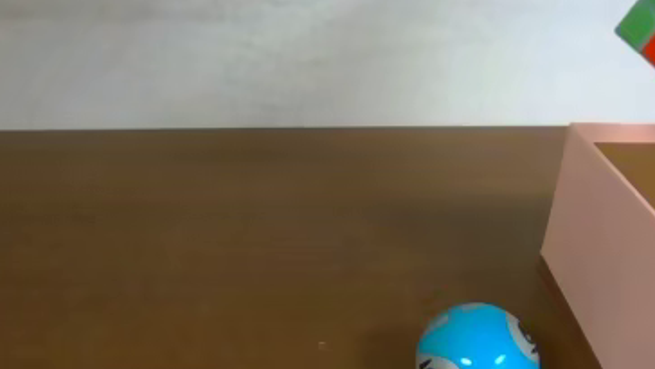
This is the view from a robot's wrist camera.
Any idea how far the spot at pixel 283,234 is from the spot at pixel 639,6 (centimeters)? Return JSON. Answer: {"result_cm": 27.5}
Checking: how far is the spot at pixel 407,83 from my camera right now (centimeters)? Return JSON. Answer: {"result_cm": 61.2}
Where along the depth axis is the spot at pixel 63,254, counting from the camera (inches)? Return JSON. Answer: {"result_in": 16.4}
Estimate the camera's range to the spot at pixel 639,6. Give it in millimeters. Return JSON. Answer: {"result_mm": 275}
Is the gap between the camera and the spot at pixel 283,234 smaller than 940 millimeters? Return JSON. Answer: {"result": true}
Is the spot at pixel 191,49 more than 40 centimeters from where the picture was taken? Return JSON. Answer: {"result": true}
